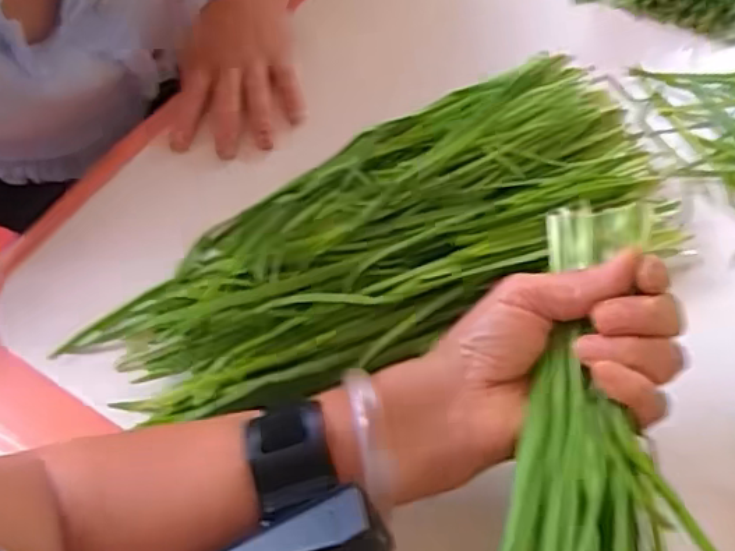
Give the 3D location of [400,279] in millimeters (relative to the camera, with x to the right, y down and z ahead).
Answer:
(18, 2, 431)

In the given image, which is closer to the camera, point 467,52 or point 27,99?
point 27,99

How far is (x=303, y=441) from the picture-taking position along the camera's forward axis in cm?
34.3

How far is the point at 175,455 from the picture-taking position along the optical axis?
351 millimetres

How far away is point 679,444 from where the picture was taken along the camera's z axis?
41.7cm

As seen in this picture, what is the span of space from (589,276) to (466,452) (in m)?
0.10

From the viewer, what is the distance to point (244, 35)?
23.76 inches

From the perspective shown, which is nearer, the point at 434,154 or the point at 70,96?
the point at 434,154

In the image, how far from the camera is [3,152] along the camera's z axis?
0.72 m

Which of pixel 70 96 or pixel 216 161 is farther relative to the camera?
pixel 70 96

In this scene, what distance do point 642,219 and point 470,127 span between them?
0.476ft

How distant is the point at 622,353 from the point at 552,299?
1.49 inches

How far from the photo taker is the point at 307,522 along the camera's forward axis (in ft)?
1.03

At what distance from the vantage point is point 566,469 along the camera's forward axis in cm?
32.7

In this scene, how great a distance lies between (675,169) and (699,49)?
0.14 m

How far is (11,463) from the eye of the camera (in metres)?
0.34

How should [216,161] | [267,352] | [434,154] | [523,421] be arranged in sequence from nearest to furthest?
[523,421] → [267,352] → [434,154] → [216,161]

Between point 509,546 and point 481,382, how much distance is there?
2.75 inches

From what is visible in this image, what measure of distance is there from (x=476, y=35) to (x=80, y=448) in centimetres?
50.8

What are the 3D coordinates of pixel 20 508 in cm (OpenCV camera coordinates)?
(-14.7, 9.9, 32.7)

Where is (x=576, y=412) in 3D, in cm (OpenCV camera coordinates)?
(8.9, 5.8, 33.4)

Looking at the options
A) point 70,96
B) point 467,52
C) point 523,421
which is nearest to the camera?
point 523,421

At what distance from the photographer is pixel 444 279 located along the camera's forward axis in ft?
1.41
